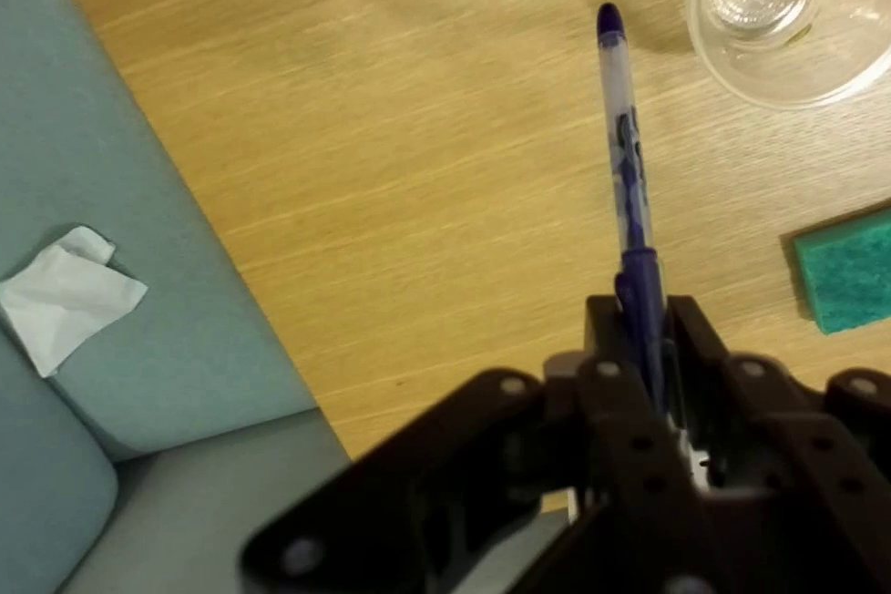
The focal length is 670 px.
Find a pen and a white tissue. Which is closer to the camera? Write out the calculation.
Pen: at (629, 158), depth ~ 16.9 cm
White tissue: at (65, 297), depth ~ 70.4 cm
Comparison: 16.9 < 70.4
Closer to the camera: pen
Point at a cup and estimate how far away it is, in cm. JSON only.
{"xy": [807, 20], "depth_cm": 34.0}
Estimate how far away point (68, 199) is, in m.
0.66
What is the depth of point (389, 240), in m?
0.40
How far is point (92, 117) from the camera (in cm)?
62.6
